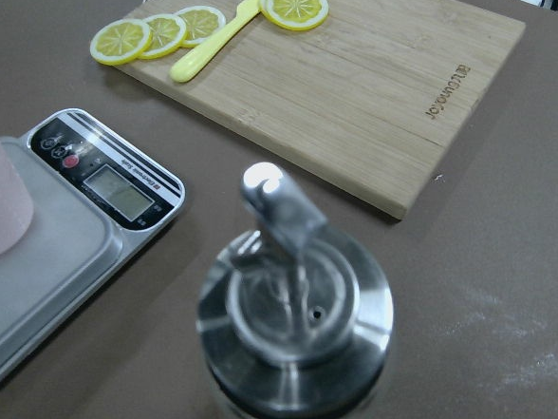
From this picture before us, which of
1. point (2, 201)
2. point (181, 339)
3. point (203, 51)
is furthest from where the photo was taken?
point (203, 51)

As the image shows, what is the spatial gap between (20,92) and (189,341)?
29.3cm

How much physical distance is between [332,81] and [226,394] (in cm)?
30.1

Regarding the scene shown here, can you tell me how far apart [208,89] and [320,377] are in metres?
0.31

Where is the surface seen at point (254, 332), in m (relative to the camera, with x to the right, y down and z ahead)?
(-0.006, 0.029, 0.105)

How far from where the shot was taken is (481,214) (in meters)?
0.31

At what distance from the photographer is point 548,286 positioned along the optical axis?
0.28 meters

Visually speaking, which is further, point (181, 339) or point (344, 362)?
point (181, 339)

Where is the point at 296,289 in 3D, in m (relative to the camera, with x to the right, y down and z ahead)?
(0.004, 0.018, 0.101)

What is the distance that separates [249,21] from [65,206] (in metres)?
0.24

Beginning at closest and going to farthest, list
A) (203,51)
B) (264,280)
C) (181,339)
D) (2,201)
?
1. (264,280)
2. (2,201)
3. (181,339)
4. (203,51)

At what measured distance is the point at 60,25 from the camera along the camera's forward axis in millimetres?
456

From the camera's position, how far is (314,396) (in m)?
0.10

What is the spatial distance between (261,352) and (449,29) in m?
0.38

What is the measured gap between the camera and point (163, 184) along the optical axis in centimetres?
31.4

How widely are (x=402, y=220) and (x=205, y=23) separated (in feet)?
0.85

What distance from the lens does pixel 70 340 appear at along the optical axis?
27.9 centimetres

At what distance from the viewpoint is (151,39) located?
395mm

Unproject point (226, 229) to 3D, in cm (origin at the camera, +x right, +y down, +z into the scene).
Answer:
(-3.8, 1.4, 31.5)

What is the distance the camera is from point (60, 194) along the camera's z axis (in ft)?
0.97

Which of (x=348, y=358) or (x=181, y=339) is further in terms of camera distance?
(x=181, y=339)

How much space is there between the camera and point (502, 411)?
24.2 cm

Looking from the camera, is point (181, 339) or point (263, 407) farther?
point (181, 339)
